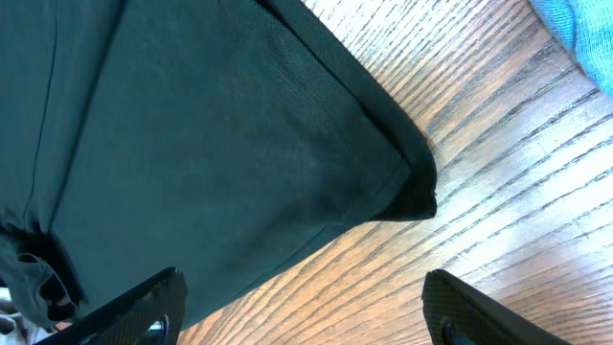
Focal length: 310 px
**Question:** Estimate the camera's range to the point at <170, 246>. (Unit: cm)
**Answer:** 27.2 cm

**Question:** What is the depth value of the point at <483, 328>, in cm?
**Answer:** 6.5 cm

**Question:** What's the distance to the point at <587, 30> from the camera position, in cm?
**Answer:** 9.4 cm

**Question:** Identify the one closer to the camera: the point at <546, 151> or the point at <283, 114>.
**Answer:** the point at <546, 151>

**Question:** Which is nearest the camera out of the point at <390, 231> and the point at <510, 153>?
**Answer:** the point at <510, 153>

